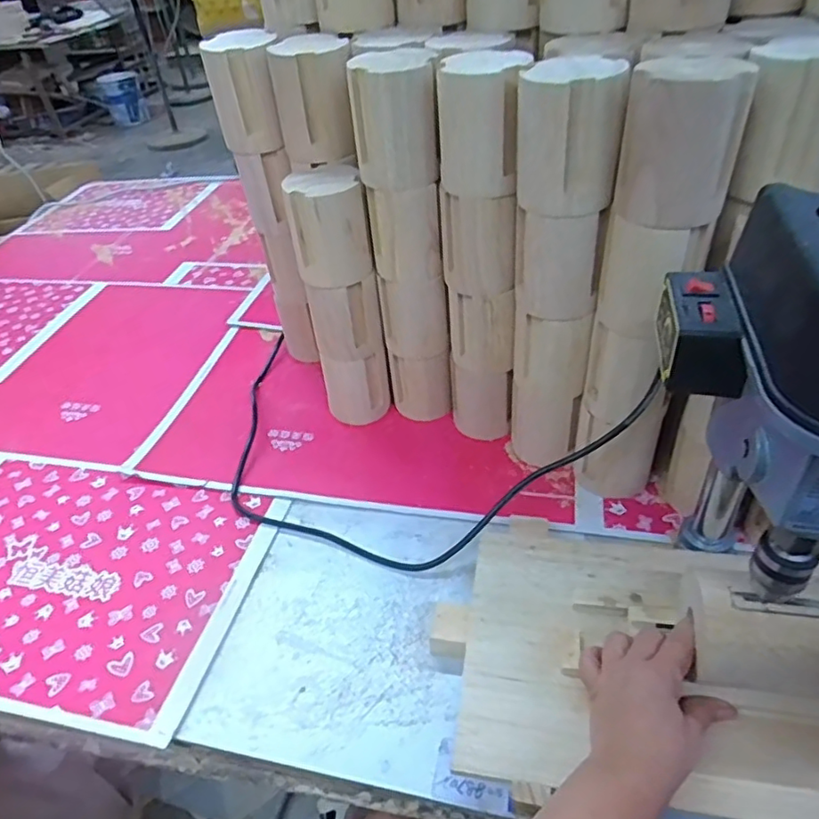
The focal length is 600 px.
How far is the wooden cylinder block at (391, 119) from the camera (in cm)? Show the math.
Opposite edges: (391, 49), (397, 190)
True size ~ 12.8 cm
Size in pixels = sqrt((397 - 391)**2 + (190 - 49)**2) = 141 px
Depth = focal length * true size / size in pixels = 600 * 12.8 / 141 = 54.5 cm
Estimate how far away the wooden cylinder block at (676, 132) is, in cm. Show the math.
Opposite edges: (697, 57), (672, 229)
True size ~ 12.6 cm
Size in pixels = sqrt((697 - 672)**2 + (229 - 57)**2) = 174 px
Depth = focal length * true size / size in pixels = 600 * 12.6 / 174 = 43.4 cm
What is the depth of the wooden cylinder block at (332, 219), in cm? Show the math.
Opposite edges: (320, 167), (340, 288)
True size ~ 12.5 cm
Size in pixels = sqrt((340 - 320)**2 + (288 - 167)**2) = 123 px
Depth = focal length * true size / size in pixels = 600 * 12.5 / 123 = 61.0 cm
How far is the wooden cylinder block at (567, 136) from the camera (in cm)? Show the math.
Opposite edges: (573, 56), (573, 216)
True size ~ 12.5 cm
Size in pixels = 216 - 56 = 160 px
Depth = focal length * true size / size in pixels = 600 * 12.5 / 160 = 46.9 cm
